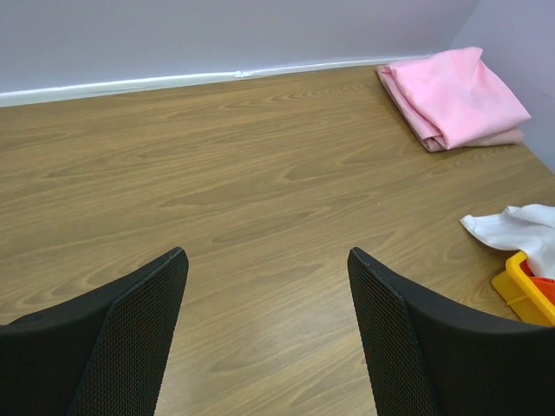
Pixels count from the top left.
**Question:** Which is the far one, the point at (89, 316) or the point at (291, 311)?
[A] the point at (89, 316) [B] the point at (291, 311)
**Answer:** B

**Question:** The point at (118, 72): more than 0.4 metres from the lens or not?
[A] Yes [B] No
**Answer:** A

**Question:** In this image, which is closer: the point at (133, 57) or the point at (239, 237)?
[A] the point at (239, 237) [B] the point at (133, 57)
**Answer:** A

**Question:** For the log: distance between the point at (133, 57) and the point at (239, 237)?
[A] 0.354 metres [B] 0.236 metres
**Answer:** A

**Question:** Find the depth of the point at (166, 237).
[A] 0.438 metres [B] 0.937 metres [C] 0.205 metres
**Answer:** A

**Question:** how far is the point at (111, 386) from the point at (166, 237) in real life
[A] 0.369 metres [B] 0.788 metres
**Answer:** A

